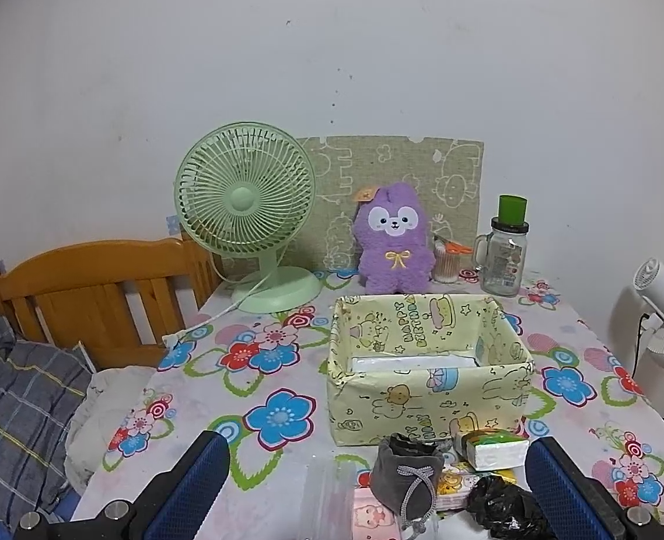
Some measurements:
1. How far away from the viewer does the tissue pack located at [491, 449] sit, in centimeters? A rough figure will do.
25
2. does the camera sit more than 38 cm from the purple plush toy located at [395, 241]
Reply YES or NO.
YES
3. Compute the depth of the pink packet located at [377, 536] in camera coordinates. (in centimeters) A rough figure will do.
23
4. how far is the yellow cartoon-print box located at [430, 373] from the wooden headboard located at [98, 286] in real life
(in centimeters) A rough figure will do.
88
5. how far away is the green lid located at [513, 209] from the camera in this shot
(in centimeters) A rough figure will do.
58
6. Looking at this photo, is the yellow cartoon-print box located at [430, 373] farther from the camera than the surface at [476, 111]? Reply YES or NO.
NO
